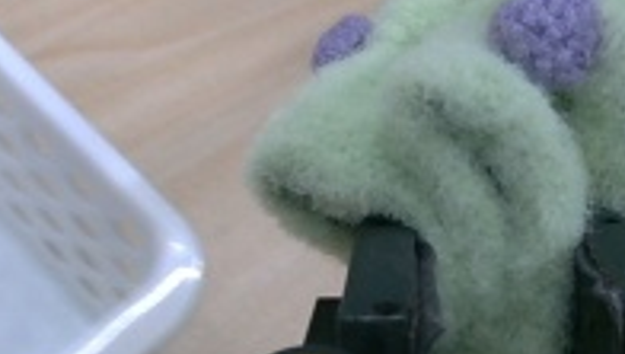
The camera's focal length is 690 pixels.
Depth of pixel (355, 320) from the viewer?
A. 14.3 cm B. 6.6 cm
B

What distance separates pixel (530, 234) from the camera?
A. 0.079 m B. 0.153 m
A

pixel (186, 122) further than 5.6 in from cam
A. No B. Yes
B

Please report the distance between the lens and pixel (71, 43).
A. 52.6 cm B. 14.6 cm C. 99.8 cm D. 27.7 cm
D

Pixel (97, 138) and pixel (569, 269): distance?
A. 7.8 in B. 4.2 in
B

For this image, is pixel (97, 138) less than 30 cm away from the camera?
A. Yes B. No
A

